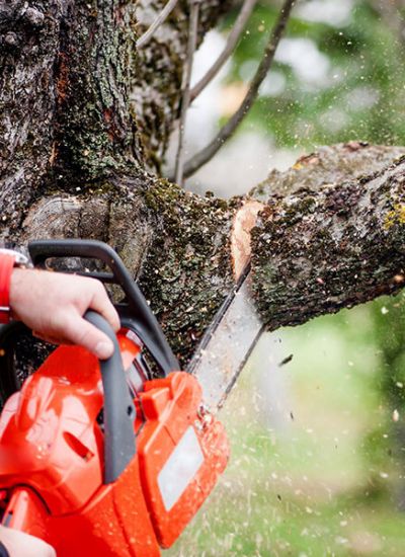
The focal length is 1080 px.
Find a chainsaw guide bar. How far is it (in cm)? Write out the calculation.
Location: (227, 344)
Edge pixels: (206, 406), (249, 265)
Span in the image = √((249 - 206)² + (406 - 265)²) = 147 px
Actual span ≈ 16.8 cm
Distance = focal length × actual span / span in the image = 1080 × 16.8 / 147 = 123.4 cm
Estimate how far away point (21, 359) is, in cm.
117.3
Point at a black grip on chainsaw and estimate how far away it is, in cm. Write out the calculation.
Location: (114, 408)
Edge pixels: (102, 317), (120, 473)
Span in the image = √((120 - 102)² + (473 - 317)²) = 157 px
Actual span ≈ 13.2 cm
Distance = focal length × actual span / span in the image = 1080 × 13.2 / 157 = 90.8 cm
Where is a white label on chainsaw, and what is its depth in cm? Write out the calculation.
Location: (180, 468)
Edge pixels: (165, 507), (194, 431)
Span in the image = √((194 - 165)² + (507 - 431)²) = 81 px
Actual span ≈ 7.2 cm
Distance = focal length × actual span / span in the image = 1080 × 7.2 / 81 = 96.0 cm
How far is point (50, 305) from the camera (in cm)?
91.2
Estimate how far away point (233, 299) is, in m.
1.23
